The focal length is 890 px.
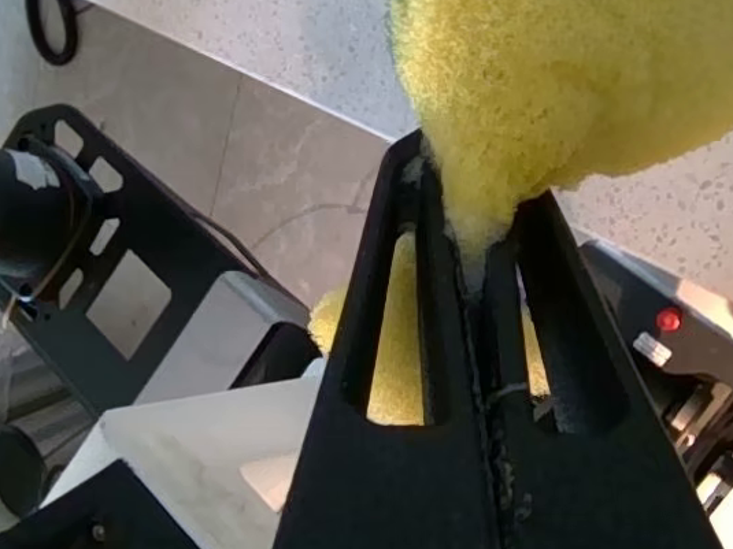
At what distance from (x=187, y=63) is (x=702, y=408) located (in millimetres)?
1185

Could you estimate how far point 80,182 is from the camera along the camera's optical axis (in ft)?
2.048

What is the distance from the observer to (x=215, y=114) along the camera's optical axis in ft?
5.756

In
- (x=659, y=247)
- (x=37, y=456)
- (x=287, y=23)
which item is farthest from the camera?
(x=37, y=456)

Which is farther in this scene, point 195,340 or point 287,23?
point 195,340

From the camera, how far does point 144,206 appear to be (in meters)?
0.620

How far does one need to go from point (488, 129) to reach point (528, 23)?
12 mm

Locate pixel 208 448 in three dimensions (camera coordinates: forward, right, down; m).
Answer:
(0.362, -0.063, 0.069)

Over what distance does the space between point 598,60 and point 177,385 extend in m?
0.522

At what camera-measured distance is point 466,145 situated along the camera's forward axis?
0.097 metres

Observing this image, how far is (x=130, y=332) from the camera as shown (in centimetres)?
62.1

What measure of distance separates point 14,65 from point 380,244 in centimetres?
222.0

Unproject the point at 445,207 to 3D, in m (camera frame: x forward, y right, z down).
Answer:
(0.100, 0.009, -0.008)

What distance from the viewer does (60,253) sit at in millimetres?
619

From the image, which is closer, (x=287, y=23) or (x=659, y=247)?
(x=659, y=247)

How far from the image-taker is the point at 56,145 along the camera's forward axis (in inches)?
25.68

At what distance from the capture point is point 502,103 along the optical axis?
0.094 meters

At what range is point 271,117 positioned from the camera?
166.9 cm

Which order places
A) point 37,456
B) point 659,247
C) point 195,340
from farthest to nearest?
point 37,456 → point 195,340 → point 659,247

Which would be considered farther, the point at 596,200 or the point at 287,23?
the point at 287,23

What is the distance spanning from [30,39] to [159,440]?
76.30 inches

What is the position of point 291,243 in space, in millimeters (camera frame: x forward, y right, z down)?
(1694, -145, -63)

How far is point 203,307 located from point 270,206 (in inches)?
44.96
